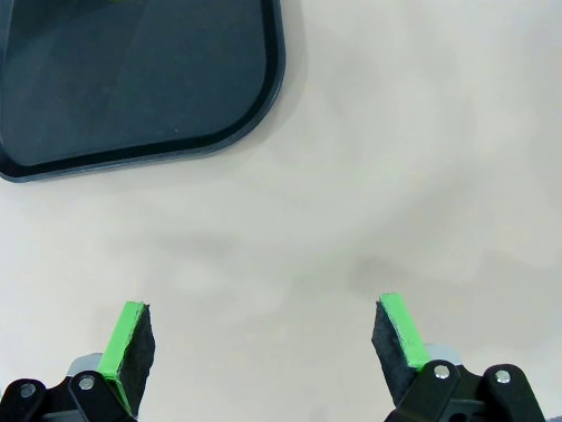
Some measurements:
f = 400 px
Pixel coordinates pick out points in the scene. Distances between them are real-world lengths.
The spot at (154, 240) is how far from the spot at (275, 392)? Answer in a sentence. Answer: Measured in 3D, the distance from the spot at (275, 392) to the spot at (154, 240) is 12.8 centimeters.
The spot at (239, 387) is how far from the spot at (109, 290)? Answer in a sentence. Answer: Measured in 3D, the distance from the spot at (109, 290) to the spot at (239, 387) is 11.3 centimeters.
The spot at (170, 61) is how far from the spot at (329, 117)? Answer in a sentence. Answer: Measured in 3D, the distance from the spot at (329, 117) to the spot at (170, 61) is 11.5 centimeters.
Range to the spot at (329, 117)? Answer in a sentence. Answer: Looking through the camera, the spot at (329, 117) is about 23.9 centimeters away.
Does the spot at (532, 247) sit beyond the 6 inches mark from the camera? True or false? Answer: true
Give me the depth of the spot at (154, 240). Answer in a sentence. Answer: Seen from the camera, the spot at (154, 240) lies at a depth of 26.0 centimeters.
